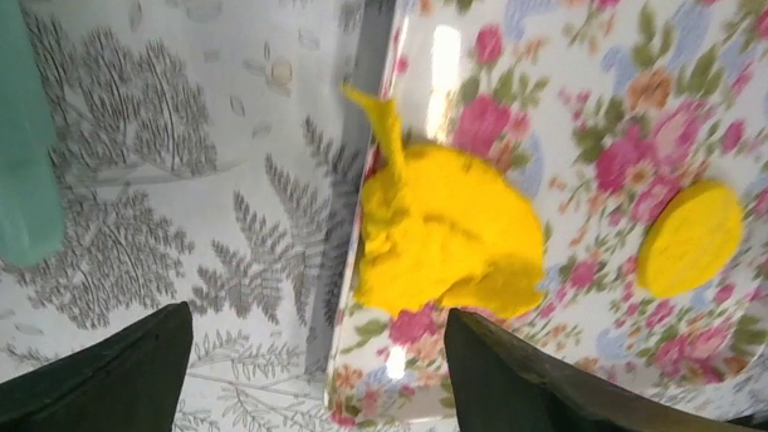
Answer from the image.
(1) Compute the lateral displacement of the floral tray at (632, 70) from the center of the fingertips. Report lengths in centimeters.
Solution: 13.5 to the right
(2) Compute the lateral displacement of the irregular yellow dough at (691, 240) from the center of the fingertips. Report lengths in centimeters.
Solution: 19.1 to the right
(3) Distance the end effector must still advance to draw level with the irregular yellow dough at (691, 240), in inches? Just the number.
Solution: 4.0
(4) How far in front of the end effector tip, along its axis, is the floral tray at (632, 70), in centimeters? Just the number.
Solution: 12.7
